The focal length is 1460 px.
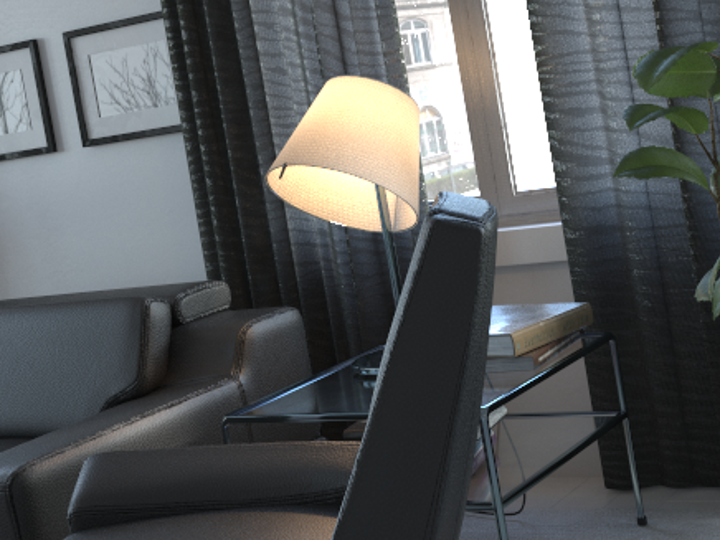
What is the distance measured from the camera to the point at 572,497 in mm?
3348

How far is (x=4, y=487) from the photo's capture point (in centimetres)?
263

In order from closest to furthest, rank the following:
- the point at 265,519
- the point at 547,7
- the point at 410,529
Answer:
the point at 410,529, the point at 265,519, the point at 547,7

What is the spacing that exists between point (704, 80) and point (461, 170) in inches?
48.7

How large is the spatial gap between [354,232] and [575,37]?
729 mm

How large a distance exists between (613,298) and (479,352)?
1358 millimetres

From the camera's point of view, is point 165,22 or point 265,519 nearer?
point 265,519

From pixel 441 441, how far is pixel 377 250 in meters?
1.67

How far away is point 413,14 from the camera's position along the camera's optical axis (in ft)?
11.7

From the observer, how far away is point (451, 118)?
356 cm

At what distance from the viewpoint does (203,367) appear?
10.5ft

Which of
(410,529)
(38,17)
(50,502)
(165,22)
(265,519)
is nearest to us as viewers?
(410,529)

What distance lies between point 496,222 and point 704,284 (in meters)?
0.55

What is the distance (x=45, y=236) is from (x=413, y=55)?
1335mm

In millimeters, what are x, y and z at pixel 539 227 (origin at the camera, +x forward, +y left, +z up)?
(3385, -416, 100)

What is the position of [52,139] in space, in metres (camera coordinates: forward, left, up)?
(4.19, 0.88, 0.37)

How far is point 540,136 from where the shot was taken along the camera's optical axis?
3.44m

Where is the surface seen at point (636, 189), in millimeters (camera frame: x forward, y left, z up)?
(3153, -601, 176)

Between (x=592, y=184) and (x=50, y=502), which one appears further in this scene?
(x=592, y=184)

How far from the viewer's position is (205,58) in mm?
3726

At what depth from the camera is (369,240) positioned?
352 centimetres

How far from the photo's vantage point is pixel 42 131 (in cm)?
420

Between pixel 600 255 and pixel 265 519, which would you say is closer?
pixel 265 519
